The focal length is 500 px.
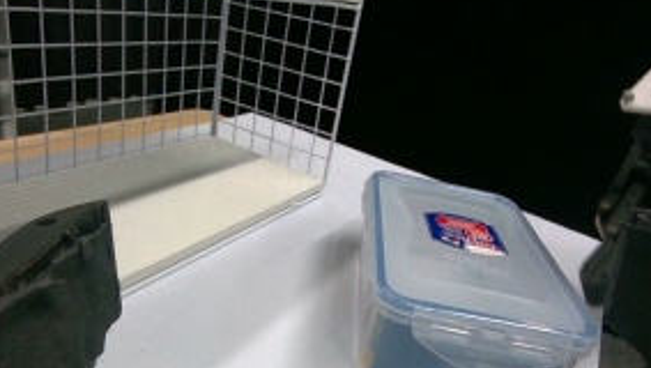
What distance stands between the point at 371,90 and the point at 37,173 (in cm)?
91.9

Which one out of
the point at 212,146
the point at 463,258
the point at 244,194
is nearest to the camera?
the point at 463,258

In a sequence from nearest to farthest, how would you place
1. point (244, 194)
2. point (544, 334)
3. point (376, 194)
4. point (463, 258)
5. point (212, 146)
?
point (544, 334) < point (463, 258) < point (376, 194) < point (244, 194) < point (212, 146)

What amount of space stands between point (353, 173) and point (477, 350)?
371 millimetres

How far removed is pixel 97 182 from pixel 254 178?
0.144 m

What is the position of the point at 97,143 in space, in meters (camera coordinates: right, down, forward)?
(-0.231, -0.041, 0.500)

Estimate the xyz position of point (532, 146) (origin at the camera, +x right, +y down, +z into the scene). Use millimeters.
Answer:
(440, -80, 1073)

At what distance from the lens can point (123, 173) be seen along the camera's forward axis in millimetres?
443

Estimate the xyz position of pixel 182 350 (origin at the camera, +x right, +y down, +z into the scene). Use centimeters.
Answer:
(-8.2, 9.6, 28.0)

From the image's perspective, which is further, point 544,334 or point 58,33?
point 58,33

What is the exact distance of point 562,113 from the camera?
40.69 inches

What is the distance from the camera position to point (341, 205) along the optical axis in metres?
0.513

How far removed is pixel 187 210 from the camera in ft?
1.328

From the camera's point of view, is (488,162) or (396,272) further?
(488,162)

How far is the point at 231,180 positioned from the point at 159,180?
6.7 centimetres

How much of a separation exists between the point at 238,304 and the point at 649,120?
11.27 inches

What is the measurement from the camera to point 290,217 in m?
0.467

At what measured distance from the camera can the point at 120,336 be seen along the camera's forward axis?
0.912ft

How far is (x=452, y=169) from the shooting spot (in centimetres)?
117.4

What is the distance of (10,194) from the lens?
37.0 cm

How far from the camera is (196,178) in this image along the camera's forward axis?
465 millimetres

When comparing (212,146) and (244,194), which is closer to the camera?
(244,194)

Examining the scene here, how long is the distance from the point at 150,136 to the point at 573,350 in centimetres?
46.6
